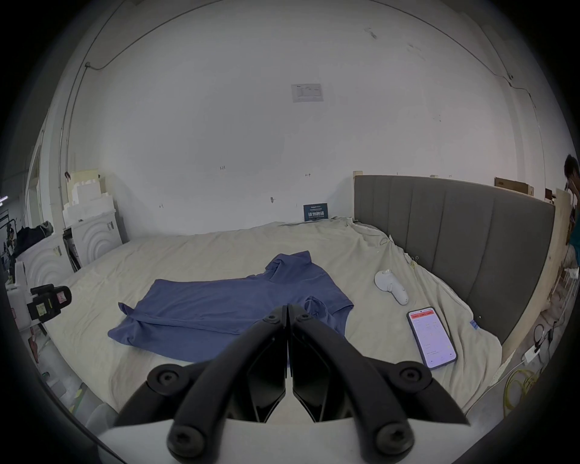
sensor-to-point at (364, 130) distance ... 1052 millimetres
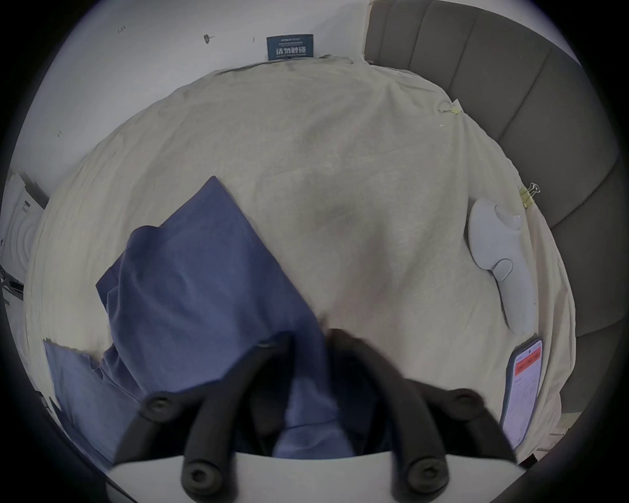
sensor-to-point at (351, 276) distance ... 117 millimetres
